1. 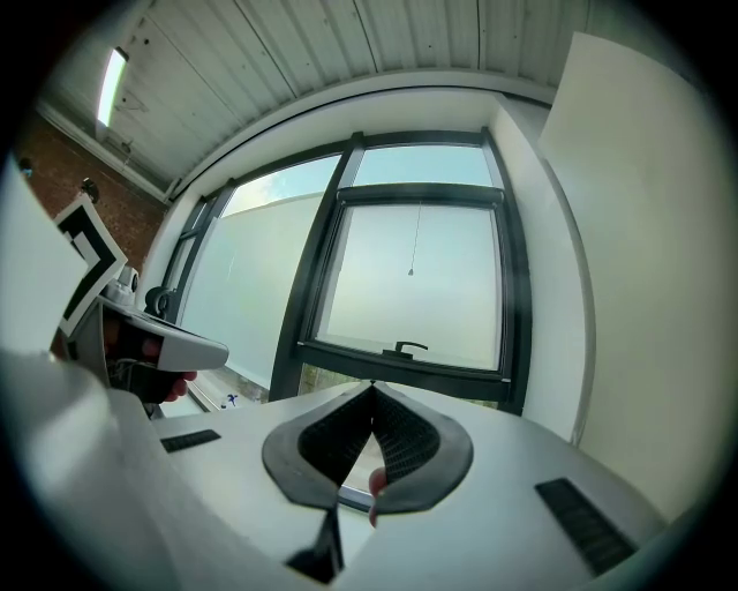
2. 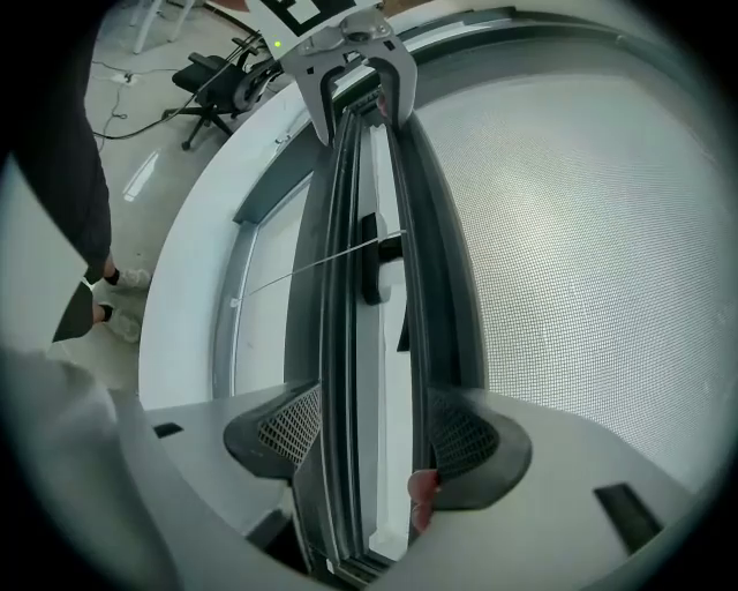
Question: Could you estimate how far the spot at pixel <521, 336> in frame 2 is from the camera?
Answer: That's 119 mm.

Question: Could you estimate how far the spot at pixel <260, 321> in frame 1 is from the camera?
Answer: It's roughly 883 mm from the lens.

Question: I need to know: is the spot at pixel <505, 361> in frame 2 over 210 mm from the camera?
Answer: no

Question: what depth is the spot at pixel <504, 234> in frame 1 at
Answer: 608 mm from the camera.

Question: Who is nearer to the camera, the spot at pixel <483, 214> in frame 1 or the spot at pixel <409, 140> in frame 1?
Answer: The spot at pixel <483, 214> in frame 1 is nearer.

